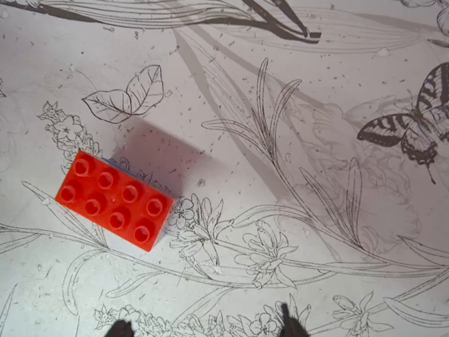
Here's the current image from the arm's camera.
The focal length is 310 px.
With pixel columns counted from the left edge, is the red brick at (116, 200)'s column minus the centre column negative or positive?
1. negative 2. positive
1

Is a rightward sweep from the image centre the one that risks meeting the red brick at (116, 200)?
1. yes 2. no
2

